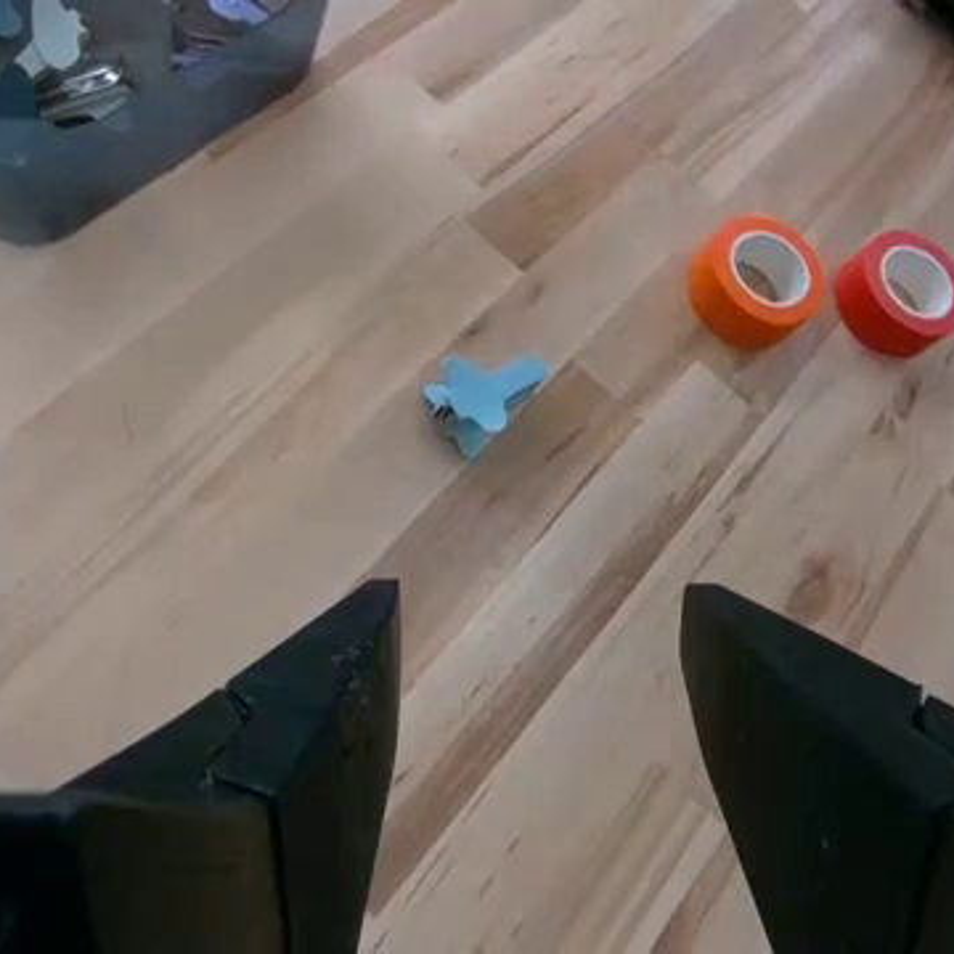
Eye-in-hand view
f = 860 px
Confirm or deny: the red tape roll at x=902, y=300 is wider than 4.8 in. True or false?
false

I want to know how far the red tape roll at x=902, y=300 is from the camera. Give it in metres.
The red tape roll at x=902, y=300 sits about 0.437 m away.

